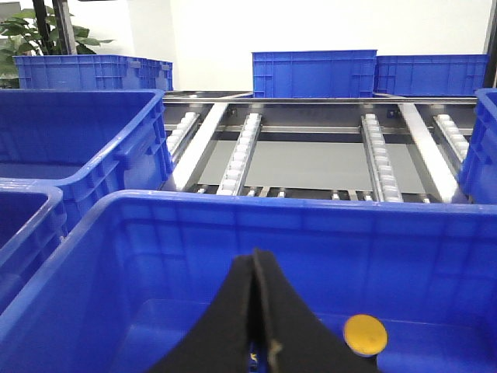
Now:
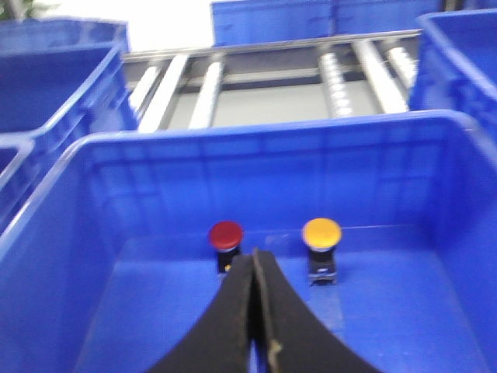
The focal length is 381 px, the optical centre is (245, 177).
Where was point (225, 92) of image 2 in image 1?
[262, 143]
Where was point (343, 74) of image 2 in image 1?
[387, 137]
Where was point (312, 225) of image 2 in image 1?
[355, 323]
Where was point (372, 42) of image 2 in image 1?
[417, 106]
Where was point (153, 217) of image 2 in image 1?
[175, 281]
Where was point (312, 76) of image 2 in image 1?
[353, 135]
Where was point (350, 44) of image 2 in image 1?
[394, 106]
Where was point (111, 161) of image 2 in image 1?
[140, 219]
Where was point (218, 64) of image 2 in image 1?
[256, 114]
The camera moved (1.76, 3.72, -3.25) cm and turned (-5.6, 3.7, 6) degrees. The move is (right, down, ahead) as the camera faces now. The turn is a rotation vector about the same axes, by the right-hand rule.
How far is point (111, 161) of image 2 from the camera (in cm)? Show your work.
In image 1: (140, 219)
Lens distortion: small
Without the rotation = (140, 219) rotated by (5.6, -3.7, -6) degrees = (117, 194)
Parallax in y = 194 - 161 = 33 px
Pixels from centre = 194 - 177 = 17 px
Depth = (focal length · move down - pixels from centre · move ahead) / parallax = (381 · 3.72 - 17 · (-3.25)) / 33 = (1417.32 - (-55.25)) / 33 = 1472.57 / 33 = 44.6 cm
